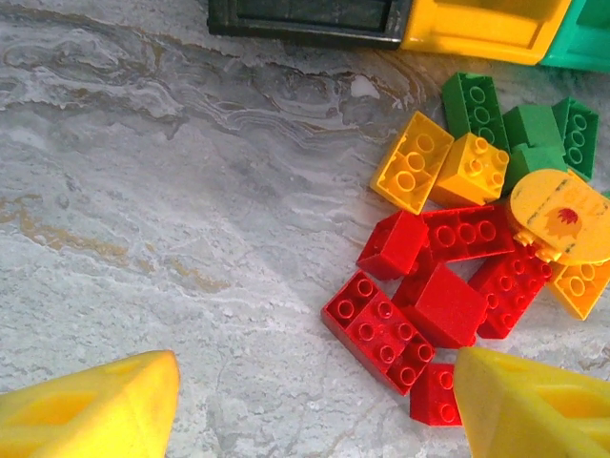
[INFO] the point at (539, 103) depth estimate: 312 mm
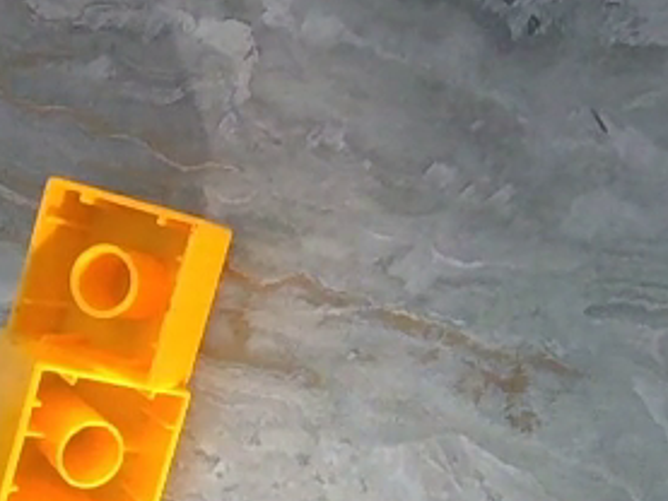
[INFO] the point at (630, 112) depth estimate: 174 mm
